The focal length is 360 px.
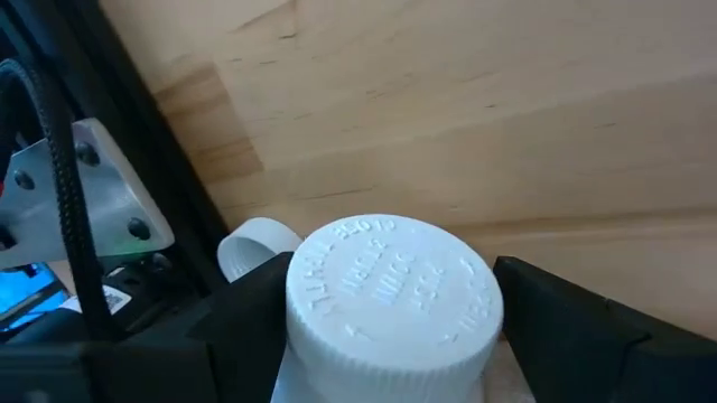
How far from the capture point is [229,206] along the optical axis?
0.490 feet

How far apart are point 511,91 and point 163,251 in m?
0.131

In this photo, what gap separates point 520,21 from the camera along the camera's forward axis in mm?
80

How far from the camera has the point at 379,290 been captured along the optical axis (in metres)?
0.085

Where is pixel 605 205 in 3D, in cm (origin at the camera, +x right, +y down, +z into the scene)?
(6.3, 0.0, 9.3)

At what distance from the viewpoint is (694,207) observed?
85 mm

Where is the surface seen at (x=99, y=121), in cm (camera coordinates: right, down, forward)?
(-8.6, -2.8, 11.8)

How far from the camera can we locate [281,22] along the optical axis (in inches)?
3.96

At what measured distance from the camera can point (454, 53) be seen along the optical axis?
0.290 ft

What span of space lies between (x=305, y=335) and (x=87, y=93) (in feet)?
0.350

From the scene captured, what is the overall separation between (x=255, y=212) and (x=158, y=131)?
0.046 meters

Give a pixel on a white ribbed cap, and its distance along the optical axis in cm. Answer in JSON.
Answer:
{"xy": [391, 293], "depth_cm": 8.4}

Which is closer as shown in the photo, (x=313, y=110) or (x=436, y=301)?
(x=436, y=301)

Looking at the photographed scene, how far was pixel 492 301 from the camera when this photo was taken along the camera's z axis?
0.085 meters

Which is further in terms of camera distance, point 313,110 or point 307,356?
point 313,110

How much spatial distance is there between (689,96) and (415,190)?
0.218 ft

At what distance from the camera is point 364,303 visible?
0.082 m

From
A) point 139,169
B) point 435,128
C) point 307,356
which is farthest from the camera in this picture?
point 139,169
